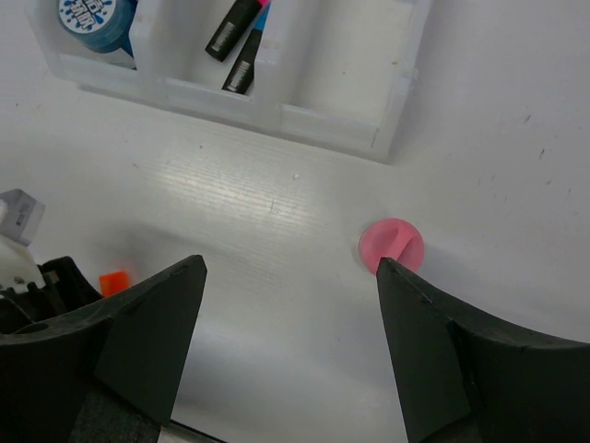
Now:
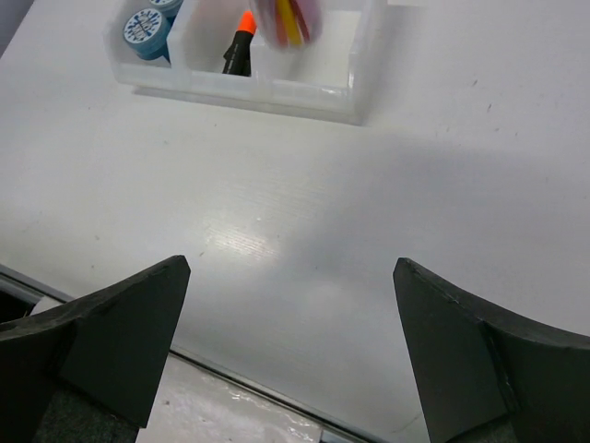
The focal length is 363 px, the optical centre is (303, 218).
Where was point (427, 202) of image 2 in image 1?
[465, 267]
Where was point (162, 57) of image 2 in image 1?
[121, 50]
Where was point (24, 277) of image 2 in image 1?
out of view
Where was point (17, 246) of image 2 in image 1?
out of view
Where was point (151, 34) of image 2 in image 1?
[103, 21]
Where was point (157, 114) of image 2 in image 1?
[118, 124]
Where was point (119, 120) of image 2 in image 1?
[64, 128]
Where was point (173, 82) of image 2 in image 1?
[140, 89]
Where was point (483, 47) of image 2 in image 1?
[540, 70]
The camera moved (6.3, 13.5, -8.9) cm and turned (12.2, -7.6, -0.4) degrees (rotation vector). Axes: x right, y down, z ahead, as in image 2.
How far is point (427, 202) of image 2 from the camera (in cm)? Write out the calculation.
Match in image 1: (465, 267)
Lens distortion: small
Without the rotation = (465, 267) rotated by (-12.2, 7.6, 0.4) degrees = (538, 358)
Disparity in y = 358 - 202 = 156 px
Pixels from centre = 358 - 218 = 140 px
Depth = (focal length * move down - pixels from centre * move ahead) / disparity = (363 * 13.5 - 140 * (-8.9)) / 156 = (4900.5 - (-1246)) / 156 = 6146.5 / 156 = 39.4 cm
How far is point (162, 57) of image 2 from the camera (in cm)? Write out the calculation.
Match in image 1: (121, 50)
Lens distortion: small
Without the rotation = (121, 50) rotated by (-12.2, 7.6, 0.4) degrees = (189, 142)
Disparity in y = 142 - 57 = 85 px
Pixels from centre = 142 - 218 = -76 px
Depth = (focal length * move down - pixels from centre * move ahead) / disparity = (363 * 13.5 - (-76) * (-8.9)) / 85 = (4900.5 - 676.4) / 85 = 4224.1 / 85 = 49.7 cm
